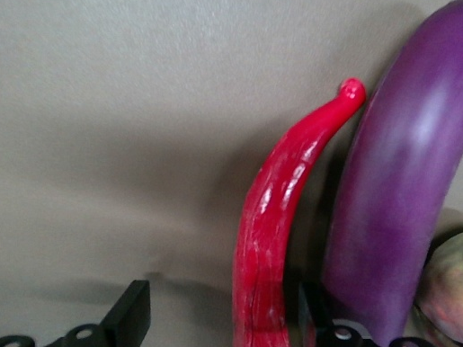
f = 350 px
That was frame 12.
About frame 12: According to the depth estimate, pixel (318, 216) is 0.161 metres from the camera.
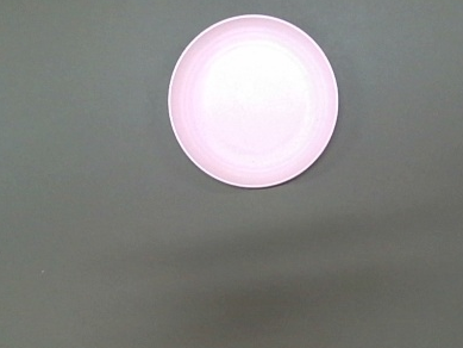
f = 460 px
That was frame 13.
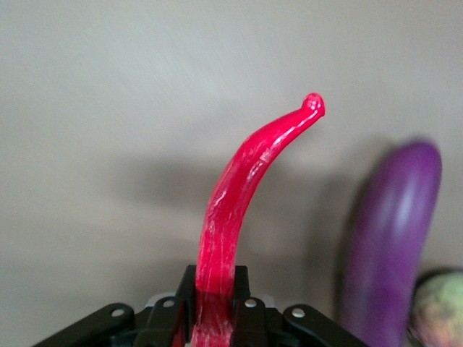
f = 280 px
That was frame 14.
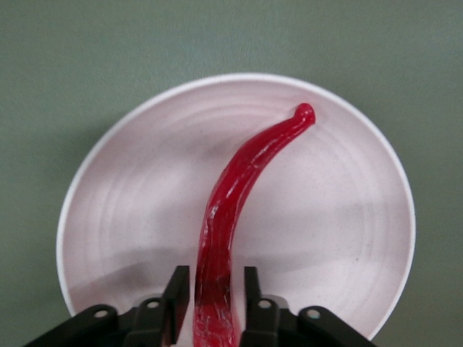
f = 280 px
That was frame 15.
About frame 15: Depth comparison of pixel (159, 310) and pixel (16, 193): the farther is pixel (16, 193).
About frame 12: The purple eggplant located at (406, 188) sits 0.123 metres from the camera.
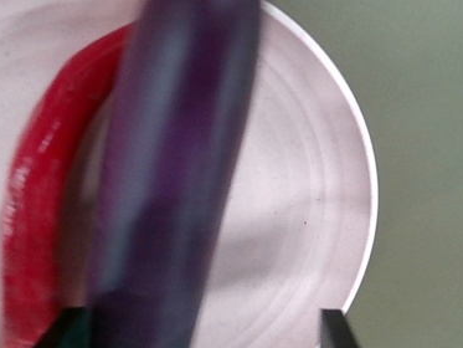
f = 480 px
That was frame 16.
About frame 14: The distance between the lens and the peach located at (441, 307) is 0.172 metres.
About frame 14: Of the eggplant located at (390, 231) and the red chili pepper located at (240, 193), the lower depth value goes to the red chili pepper.
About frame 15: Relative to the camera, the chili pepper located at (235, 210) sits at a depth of 0.158 metres.
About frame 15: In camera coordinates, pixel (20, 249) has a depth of 0.161 metres.
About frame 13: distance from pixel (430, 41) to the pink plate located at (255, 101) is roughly 0.219 metres
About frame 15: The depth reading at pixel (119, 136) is 0.135 metres.
